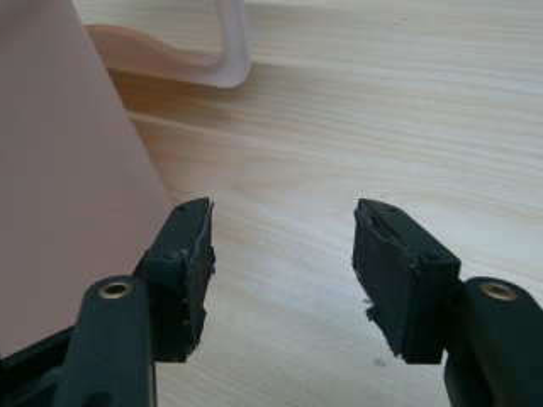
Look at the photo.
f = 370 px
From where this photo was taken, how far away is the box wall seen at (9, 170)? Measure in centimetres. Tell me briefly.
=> The camera is separated from the box wall seen at (9, 170) by 9.9 centimetres.
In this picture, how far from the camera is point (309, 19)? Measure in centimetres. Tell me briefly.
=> Point (309, 19) has a depth from the camera of 30.0 centimetres.
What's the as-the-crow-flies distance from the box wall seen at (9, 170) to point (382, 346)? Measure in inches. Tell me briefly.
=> The distance from the box wall seen at (9, 170) to point (382, 346) is 5.6 inches.
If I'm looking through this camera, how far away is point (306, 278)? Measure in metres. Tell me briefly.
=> Point (306, 278) sits 0.168 metres from the camera.
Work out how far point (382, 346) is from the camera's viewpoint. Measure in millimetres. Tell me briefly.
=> The camera sees point (382, 346) at a depth of 148 millimetres.
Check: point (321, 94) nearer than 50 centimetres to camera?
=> yes
